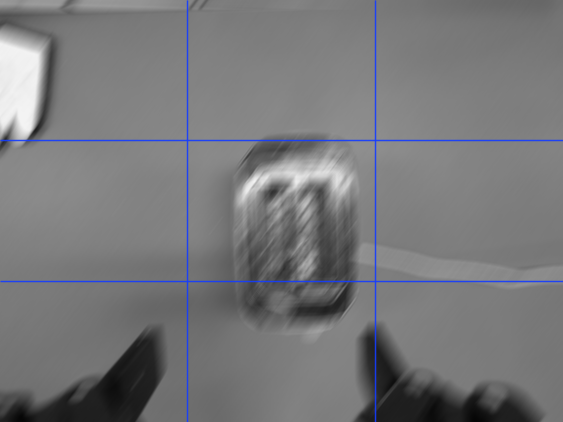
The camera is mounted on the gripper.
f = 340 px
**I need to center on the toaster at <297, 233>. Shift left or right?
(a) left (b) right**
(b) right

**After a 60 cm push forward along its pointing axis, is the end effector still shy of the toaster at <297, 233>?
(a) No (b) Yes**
(a) No

